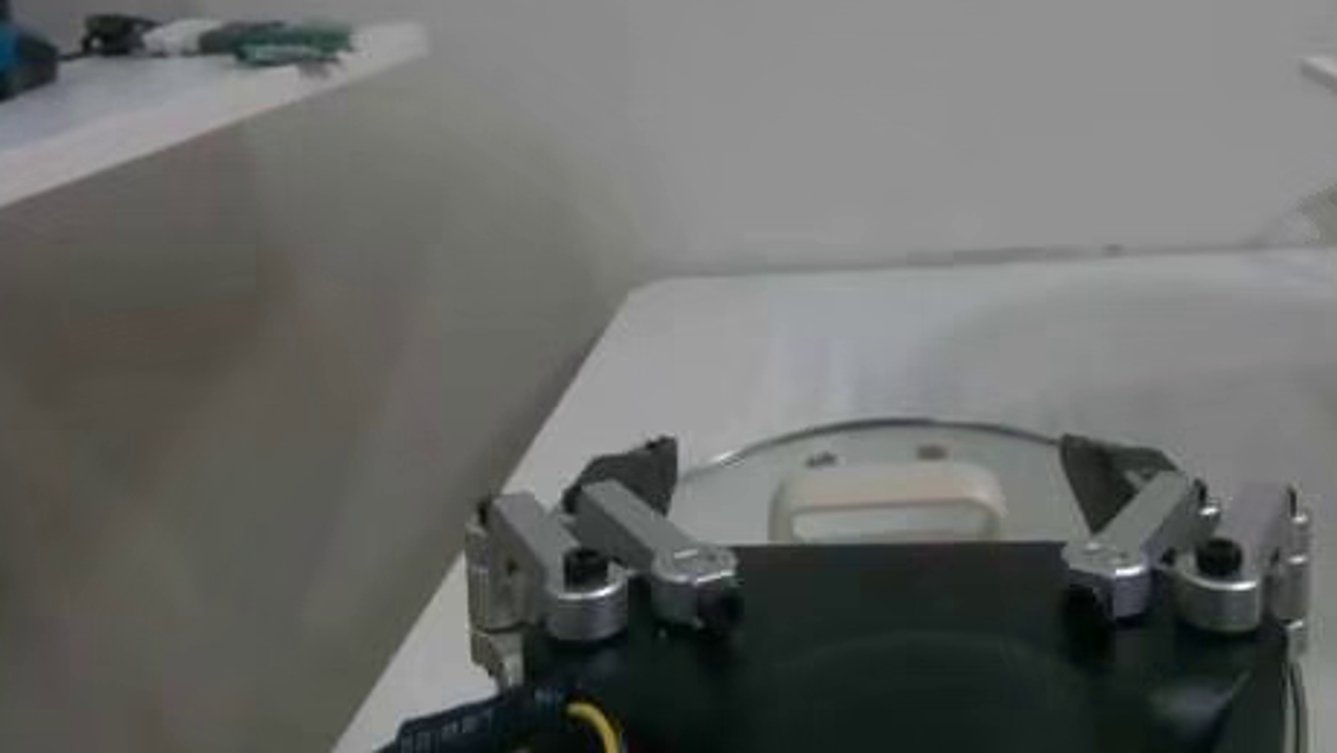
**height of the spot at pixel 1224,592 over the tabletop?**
About 7.0 inches.

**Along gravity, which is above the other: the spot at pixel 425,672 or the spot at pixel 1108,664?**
The spot at pixel 1108,664.

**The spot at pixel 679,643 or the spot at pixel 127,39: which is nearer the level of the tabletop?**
The spot at pixel 679,643.

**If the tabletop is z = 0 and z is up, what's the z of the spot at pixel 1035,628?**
About 6.9 inches.

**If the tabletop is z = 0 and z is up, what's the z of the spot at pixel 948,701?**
About 7.1 inches.

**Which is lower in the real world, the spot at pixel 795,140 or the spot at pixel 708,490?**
The spot at pixel 708,490.

